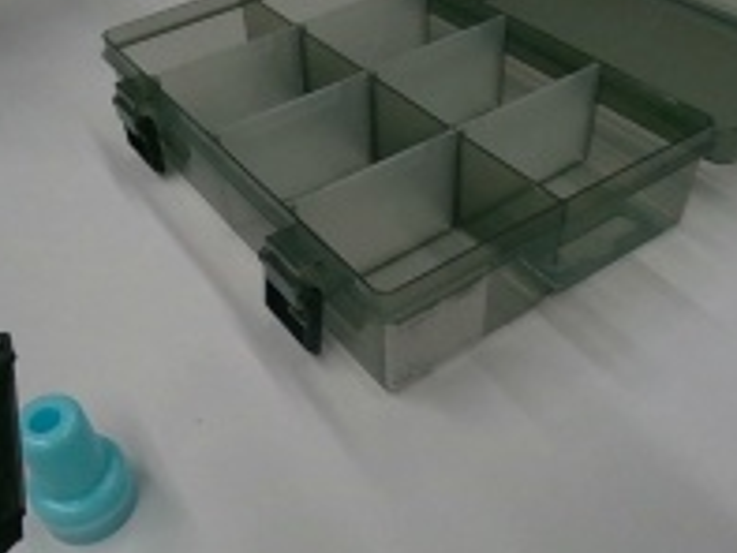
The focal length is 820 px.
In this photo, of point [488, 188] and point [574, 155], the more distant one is point [574, 155].
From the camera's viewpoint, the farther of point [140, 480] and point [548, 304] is point [548, 304].
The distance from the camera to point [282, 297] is 9.9 inches.
